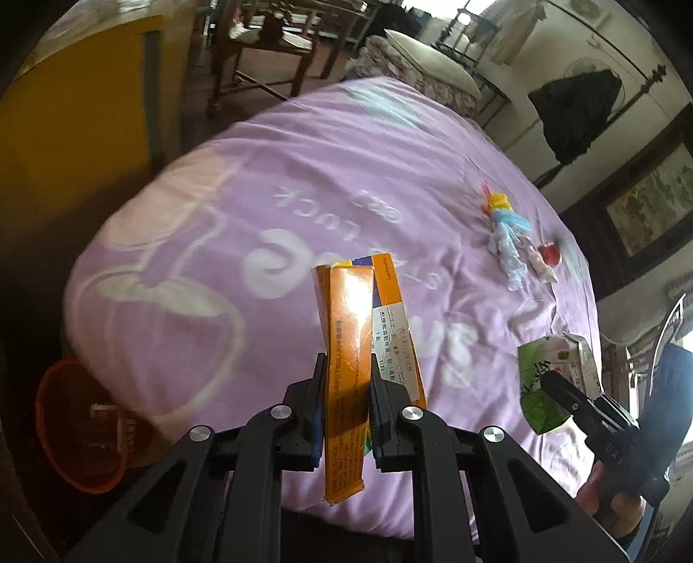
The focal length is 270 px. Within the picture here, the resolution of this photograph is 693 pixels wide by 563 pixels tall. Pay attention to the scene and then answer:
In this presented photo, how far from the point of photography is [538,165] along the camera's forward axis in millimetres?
1244

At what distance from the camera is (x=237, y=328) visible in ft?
0.597

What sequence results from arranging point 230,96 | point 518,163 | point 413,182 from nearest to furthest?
point 413,182, point 230,96, point 518,163

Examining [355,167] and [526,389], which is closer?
[526,389]

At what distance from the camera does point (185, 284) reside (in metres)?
0.177

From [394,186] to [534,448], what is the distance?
387 millimetres

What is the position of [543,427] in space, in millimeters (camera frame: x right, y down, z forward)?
(172, 116, 166)

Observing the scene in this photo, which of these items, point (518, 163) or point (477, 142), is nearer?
point (477, 142)

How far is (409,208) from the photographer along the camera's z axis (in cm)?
30.2

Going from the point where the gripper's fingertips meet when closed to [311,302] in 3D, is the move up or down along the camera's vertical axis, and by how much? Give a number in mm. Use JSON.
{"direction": "up", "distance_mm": 29}

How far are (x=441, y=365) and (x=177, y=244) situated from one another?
0.848ft

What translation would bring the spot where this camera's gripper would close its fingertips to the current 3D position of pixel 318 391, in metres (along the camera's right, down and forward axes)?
(-0.010, -0.001, -0.042)

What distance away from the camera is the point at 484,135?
1.292m

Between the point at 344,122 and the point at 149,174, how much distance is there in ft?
0.923

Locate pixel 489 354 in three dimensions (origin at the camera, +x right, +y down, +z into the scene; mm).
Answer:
(159, 66, 264)

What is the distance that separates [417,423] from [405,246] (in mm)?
225

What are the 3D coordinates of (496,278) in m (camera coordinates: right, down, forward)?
(0.200, -0.022, 0.319)

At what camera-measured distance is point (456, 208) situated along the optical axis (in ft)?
1.144

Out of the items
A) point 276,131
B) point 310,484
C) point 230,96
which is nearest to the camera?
point 310,484

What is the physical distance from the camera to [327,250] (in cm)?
23.5

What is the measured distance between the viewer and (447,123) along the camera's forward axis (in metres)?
0.511

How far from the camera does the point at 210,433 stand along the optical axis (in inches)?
2.51

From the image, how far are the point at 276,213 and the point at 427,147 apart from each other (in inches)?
12.48

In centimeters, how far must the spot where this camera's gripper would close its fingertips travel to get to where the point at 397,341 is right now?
2.8

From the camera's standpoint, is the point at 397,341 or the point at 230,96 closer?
the point at 397,341

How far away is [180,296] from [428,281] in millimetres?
231

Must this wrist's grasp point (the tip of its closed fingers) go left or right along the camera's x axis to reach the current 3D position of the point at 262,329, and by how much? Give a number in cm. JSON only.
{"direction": "left", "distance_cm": 6.2}
